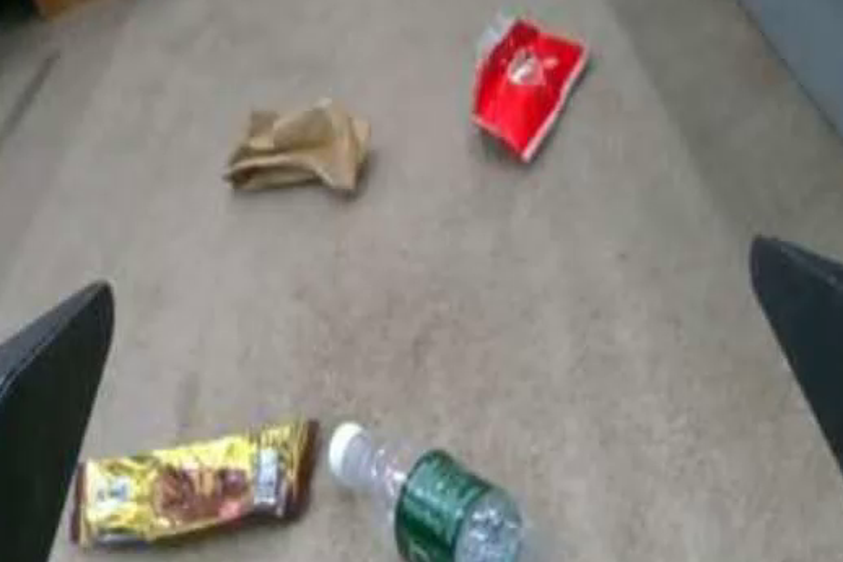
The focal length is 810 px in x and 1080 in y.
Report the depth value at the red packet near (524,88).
83.2 centimeters
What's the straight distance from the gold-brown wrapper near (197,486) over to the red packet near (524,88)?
43.8 centimeters
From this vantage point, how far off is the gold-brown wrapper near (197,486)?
63.3 centimeters
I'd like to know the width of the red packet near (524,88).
9.5 centimeters
